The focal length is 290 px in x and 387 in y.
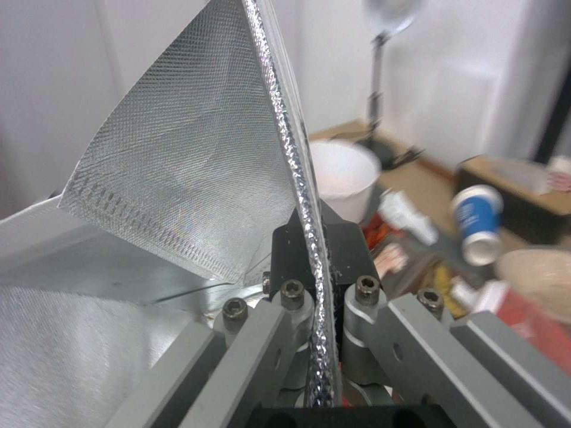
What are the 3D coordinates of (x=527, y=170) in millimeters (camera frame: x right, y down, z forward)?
(513, -73, 602)

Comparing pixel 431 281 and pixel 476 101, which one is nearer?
pixel 431 281

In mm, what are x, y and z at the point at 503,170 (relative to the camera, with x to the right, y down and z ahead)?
(484, -75, 632)

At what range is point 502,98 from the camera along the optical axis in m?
0.678

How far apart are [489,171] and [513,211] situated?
0.084m

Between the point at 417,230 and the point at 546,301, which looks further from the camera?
the point at 417,230

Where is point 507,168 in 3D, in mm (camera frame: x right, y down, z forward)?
(486, -78, 623)

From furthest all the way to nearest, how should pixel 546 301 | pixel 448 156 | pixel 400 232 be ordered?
1. pixel 448 156
2. pixel 400 232
3. pixel 546 301

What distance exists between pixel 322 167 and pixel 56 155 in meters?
0.810

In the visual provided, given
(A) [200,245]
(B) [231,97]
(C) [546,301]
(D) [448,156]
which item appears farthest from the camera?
(D) [448,156]

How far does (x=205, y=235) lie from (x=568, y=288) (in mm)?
600

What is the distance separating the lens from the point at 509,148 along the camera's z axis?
0.767 meters

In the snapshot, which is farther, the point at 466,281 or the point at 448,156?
the point at 448,156

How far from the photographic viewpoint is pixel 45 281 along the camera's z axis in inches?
8.49

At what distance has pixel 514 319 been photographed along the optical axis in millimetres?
409

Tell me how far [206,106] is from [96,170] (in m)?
0.068

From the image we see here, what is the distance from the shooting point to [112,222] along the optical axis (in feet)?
0.589

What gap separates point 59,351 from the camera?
21.9cm

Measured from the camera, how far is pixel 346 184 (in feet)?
2.464

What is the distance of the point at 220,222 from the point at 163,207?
1.58 inches

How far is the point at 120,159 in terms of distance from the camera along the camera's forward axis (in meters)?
0.166

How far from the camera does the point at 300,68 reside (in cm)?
130.6

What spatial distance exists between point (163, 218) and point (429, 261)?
50.5cm
